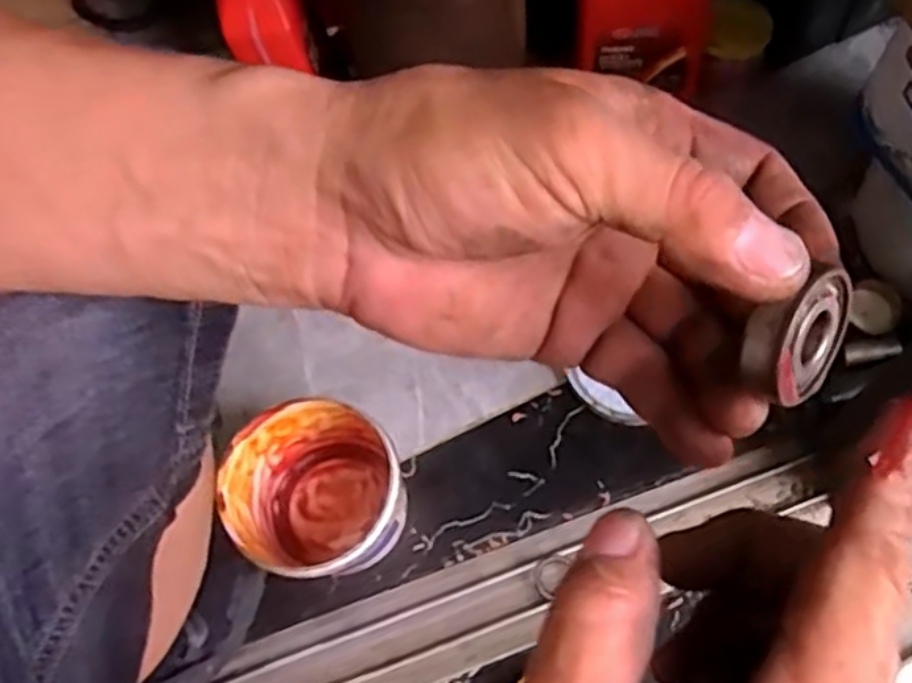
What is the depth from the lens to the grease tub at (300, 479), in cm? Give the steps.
Edges: (216, 489), (406, 489)
Actual size across the view ≈ 14.0 cm
Size in the image = 406 − 216 = 190 px
Focal length ≈ 850 px
Distance = focal length × actual size ÷ size in the image = 850 × 14.0 ÷ 190 = 62.6 cm
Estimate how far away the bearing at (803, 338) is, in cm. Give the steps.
Edges: (840, 265), (781, 408)
Actual size across the view ≈ 4.1 cm
Size in the image = √((840 − 781)² + (408 − 265)²) = 155 px
Distance = focal length × actual size ÷ size in the image = 850 × 4.1 ÷ 155 = 22.5 cm
